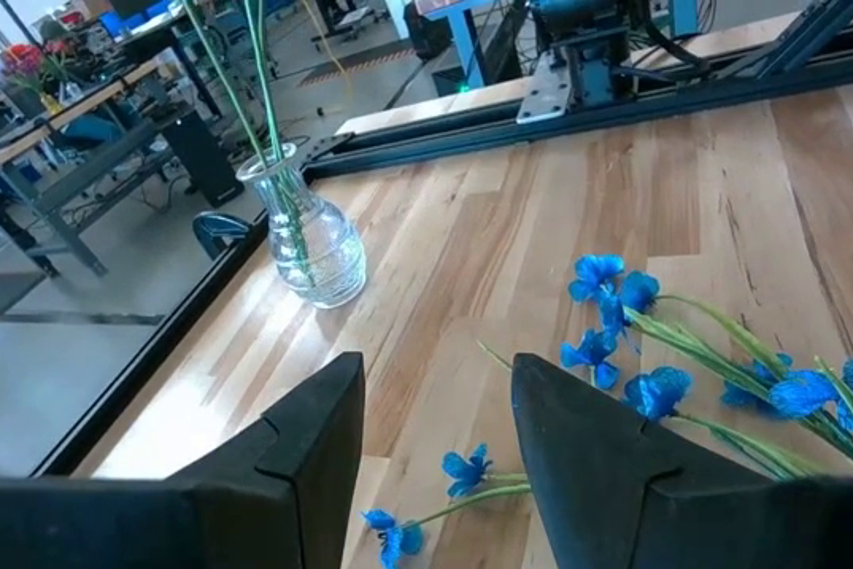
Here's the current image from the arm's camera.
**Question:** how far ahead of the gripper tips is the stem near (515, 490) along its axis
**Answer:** 0.11 m

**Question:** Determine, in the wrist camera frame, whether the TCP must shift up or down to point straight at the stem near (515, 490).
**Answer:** down

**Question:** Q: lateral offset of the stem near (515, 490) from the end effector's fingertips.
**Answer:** right: 0.05 m

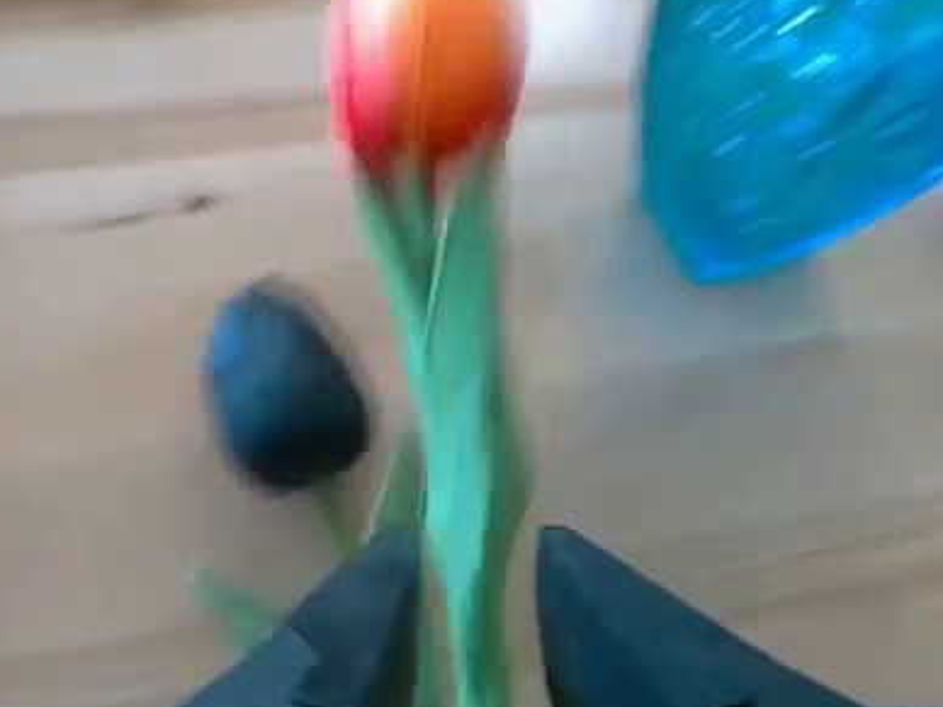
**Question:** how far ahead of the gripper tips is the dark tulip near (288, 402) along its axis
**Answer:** 0.07 m

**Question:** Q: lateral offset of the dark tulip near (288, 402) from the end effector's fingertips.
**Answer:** left: 0.04 m

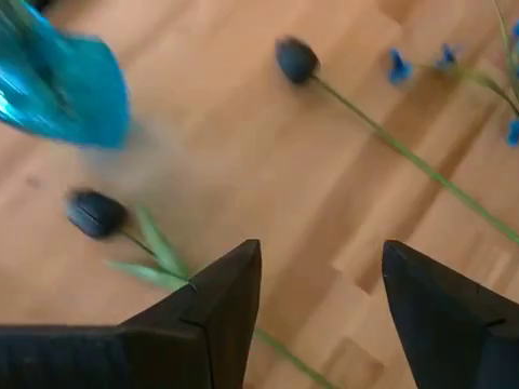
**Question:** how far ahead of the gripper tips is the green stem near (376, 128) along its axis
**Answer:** 0.25 m

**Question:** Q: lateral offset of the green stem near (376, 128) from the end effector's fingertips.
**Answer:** right: 0.07 m

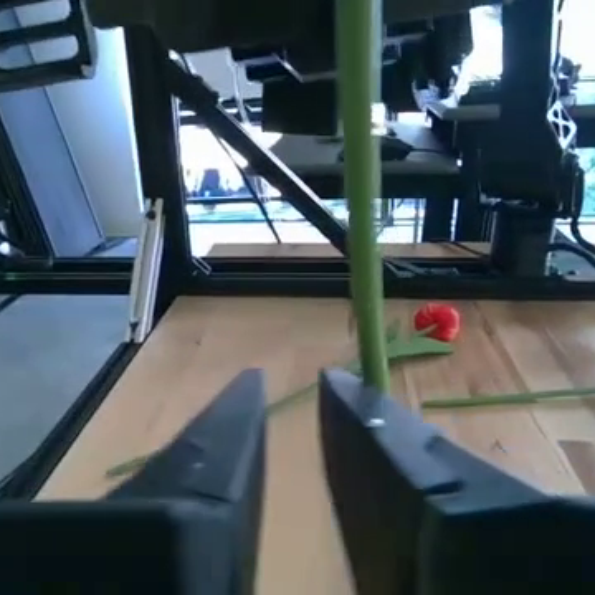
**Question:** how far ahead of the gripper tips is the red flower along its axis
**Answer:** 0.32 m

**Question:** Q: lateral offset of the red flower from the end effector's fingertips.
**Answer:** right: 0.15 m

